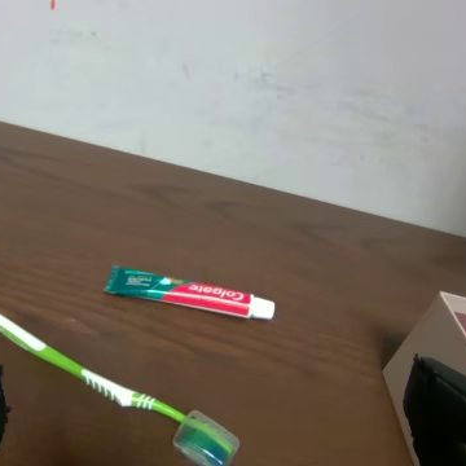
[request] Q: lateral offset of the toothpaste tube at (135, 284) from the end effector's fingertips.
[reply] left: 5.3 cm
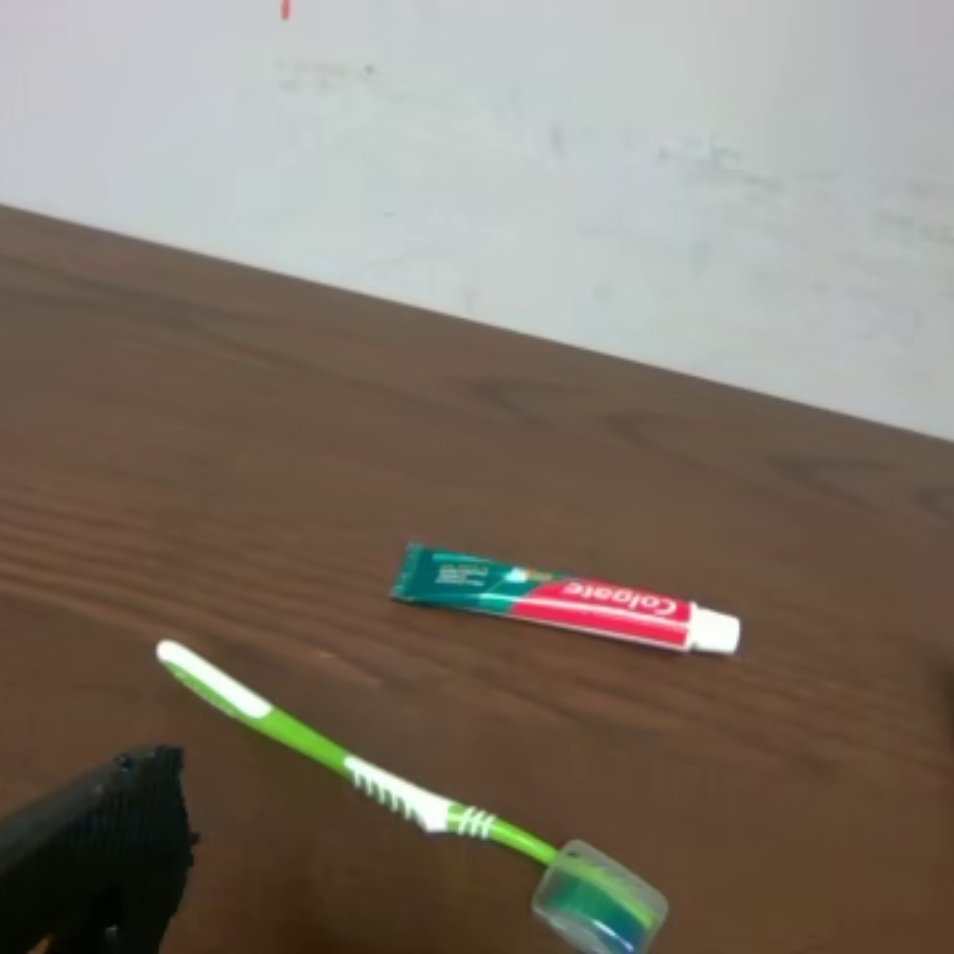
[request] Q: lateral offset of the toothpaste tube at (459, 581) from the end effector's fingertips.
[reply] left: 5.1 cm
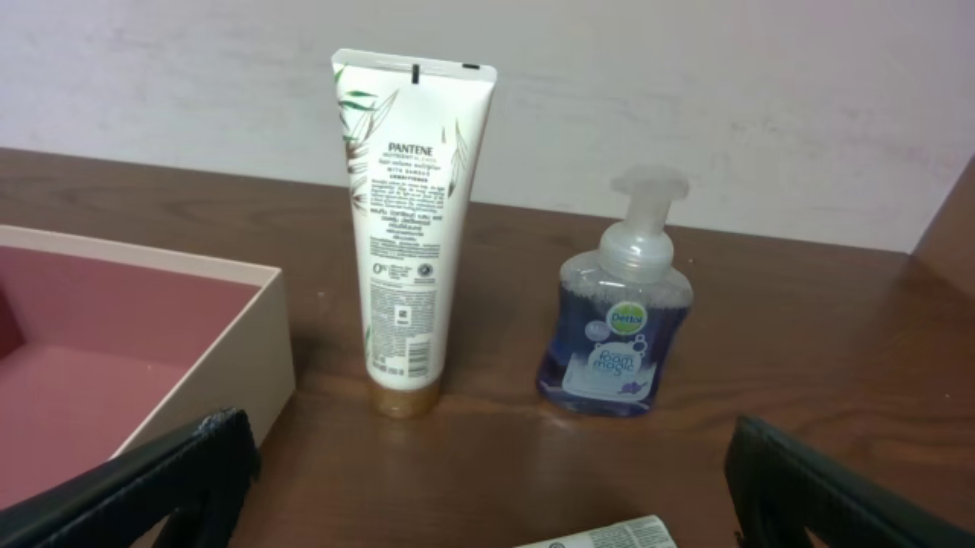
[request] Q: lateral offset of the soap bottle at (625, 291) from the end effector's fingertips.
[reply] right: 8.0 cm
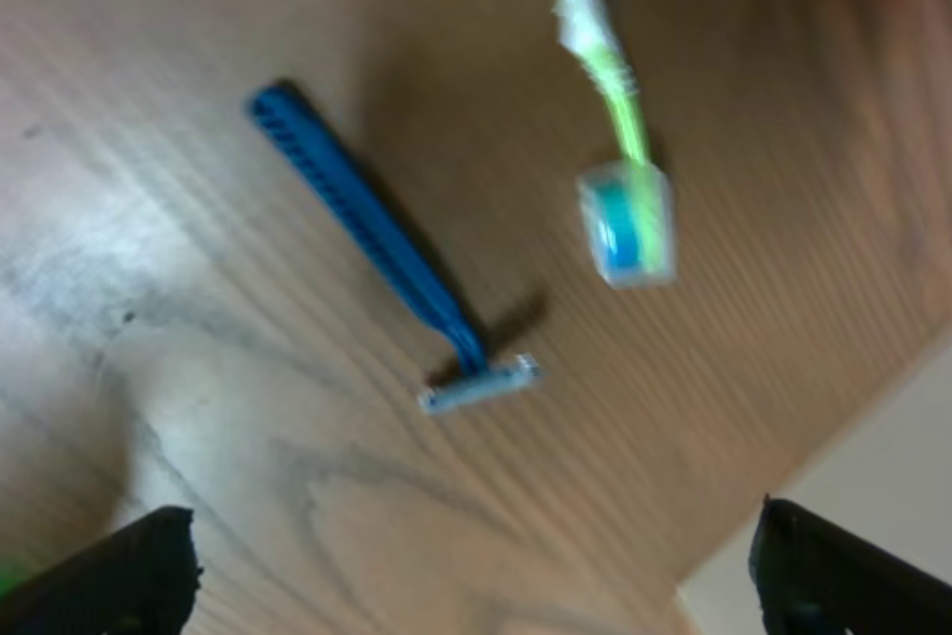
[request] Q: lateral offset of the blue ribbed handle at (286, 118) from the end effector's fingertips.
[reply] left: 4.7 cm
